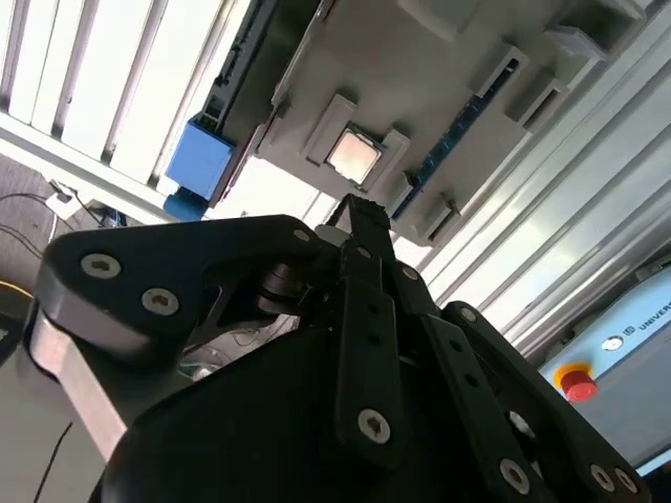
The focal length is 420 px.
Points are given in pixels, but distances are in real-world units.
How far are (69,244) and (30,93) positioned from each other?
0.319 metres

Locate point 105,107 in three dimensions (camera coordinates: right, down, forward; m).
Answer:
(-0.174, -0.109, 0.315)

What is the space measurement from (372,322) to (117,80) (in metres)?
0.307

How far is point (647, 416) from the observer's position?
43.5 centimetres

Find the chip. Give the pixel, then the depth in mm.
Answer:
(354, 155), 312 mm

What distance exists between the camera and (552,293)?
1.301 ft

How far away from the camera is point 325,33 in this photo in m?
0.275

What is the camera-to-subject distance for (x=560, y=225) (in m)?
0.358

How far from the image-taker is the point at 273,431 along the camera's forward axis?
0.210 feet

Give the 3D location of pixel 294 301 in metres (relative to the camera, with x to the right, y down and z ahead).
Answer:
(-0.011, 0.014, 0.112)

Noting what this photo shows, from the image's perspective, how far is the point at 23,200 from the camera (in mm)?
1290

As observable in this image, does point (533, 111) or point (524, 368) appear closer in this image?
point (524, 368)

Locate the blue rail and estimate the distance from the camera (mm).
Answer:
(199, 157), 167 mm

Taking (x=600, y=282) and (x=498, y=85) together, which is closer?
(x=498, y=85)

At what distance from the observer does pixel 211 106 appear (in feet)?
0.534

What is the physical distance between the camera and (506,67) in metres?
0.266

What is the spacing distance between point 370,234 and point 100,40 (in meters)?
0.273

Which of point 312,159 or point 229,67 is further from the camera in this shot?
point 312,159

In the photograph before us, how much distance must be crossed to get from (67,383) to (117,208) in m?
0.323
